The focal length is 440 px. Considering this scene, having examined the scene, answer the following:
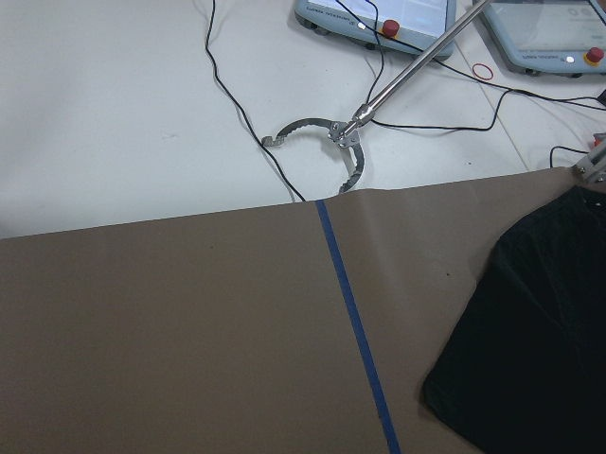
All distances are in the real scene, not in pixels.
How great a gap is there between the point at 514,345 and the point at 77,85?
0.681 metres

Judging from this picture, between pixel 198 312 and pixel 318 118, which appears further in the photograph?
pixel 318 118

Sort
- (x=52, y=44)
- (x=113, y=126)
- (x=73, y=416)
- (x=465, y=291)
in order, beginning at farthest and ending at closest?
(x=52, y=44), (x=113, y=126), (x=465, y=291), (x=73, y=416)

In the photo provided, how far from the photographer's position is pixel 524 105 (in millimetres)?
806

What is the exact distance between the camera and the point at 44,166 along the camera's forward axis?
1.912ft

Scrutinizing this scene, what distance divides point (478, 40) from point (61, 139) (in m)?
0.776

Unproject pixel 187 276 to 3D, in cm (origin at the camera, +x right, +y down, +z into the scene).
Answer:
(-11.6, 4.7, 43.8)

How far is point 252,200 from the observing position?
24.05 inches

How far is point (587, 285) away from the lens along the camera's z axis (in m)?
0.510

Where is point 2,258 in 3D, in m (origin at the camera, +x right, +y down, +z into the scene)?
(-0.286, 0.028, 0.417)

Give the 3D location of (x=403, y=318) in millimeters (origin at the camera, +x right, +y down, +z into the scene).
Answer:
(104, 92, 455)

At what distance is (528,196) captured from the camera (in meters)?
0.563

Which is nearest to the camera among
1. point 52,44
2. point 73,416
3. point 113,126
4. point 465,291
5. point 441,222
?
point 73,416

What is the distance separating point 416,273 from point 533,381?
6.14 inches

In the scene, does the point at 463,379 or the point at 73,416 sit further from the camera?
the point at 463,379

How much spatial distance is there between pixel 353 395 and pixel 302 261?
0.142 metres

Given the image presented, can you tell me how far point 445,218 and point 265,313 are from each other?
0.245 meters

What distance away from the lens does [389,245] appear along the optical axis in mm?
493

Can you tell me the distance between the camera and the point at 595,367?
0.458 meters

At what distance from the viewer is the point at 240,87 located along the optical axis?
0.710 metres

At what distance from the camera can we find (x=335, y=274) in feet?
1.526

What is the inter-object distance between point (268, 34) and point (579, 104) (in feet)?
1.960
